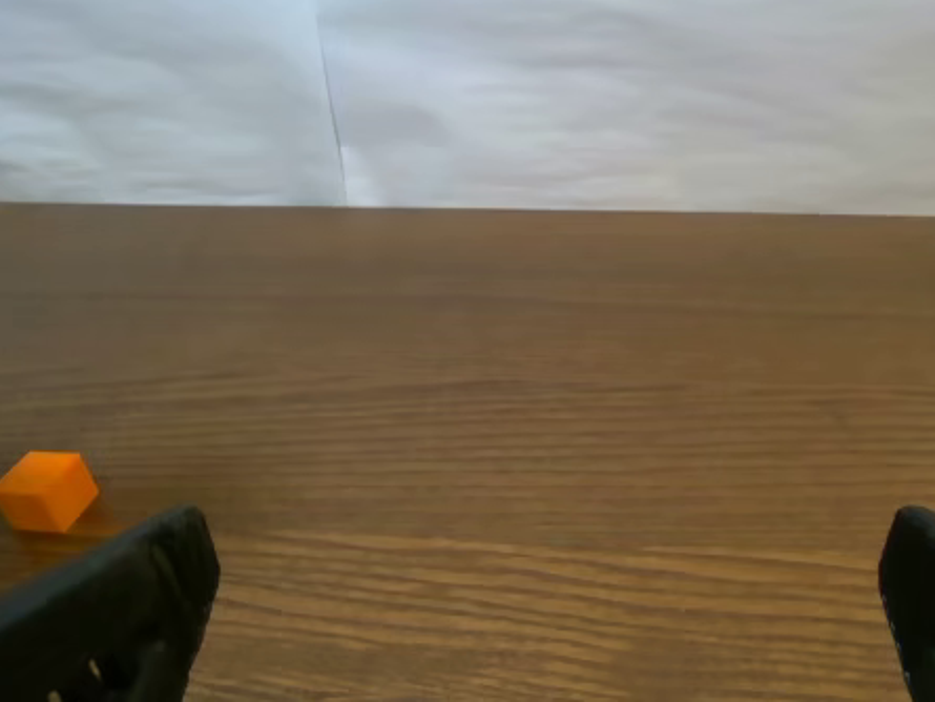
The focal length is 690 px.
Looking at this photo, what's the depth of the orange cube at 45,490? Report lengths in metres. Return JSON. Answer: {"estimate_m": 0.313}
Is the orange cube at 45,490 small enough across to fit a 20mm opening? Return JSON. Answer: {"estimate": false}
